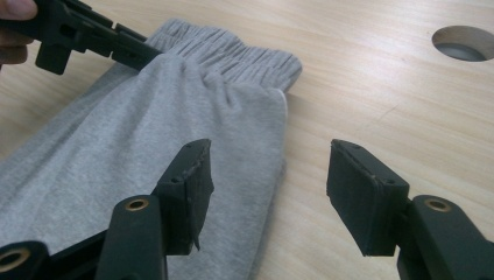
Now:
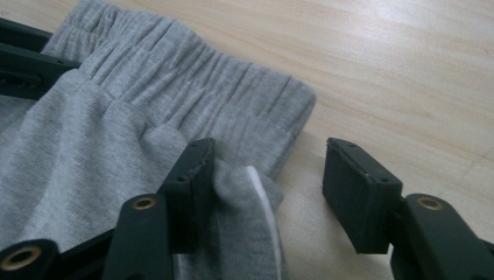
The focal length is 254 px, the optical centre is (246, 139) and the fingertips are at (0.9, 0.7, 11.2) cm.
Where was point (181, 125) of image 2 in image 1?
[223, 73]
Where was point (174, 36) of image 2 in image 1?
[226, 37]
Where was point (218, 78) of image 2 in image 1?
[248, 56]
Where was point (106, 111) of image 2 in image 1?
[186, 68]
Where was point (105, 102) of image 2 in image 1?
[186, 64]
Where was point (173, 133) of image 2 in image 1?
[218, 76]
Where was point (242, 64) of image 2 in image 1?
[263, 48]
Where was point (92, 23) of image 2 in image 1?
[174, 31]
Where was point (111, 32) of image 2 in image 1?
[185, 36]
